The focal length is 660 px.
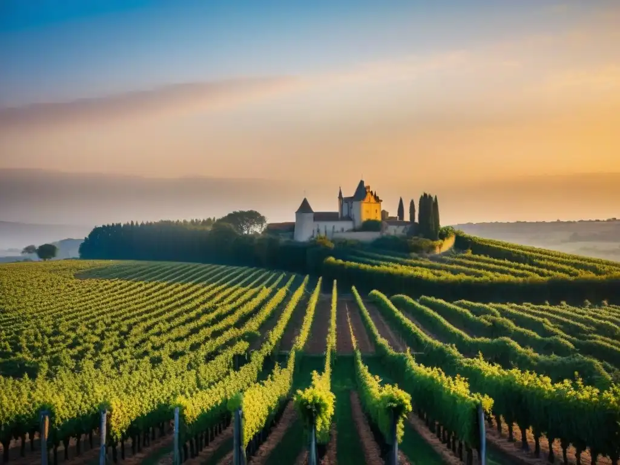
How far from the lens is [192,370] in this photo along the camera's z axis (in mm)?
29031

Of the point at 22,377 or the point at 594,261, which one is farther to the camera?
the point at 594,261

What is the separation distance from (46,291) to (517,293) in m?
41.5

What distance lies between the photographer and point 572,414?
18453 millimetres

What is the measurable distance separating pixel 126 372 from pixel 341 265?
4618 centimetres

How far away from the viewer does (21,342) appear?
123ft

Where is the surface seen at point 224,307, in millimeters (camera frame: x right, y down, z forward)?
(-6490, 5705, 50438)

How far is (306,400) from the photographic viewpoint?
17.8 metres

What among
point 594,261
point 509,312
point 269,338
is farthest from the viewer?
point 594,261

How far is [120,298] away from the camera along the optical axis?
5600 centimetres

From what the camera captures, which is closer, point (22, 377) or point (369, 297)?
point (22, 377)

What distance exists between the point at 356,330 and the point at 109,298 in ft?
72.2

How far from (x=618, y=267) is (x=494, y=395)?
54489mm

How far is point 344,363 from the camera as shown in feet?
118

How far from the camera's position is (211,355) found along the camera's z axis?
3512 centimetres

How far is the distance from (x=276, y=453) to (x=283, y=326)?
2247 cm

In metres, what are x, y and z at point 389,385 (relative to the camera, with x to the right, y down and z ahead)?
(2.46, 4.78, 20.61)

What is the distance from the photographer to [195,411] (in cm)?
1947

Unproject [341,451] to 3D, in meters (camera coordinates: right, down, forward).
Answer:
(0.93, 6.56, 19.77)

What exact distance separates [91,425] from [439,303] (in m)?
36.2

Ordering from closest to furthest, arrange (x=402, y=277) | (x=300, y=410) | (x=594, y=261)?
(x=300, y=410), (x=402, y=277), (x=594, y=261)

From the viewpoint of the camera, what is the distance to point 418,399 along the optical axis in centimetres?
2352

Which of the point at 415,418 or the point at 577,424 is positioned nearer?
the point at 577,424
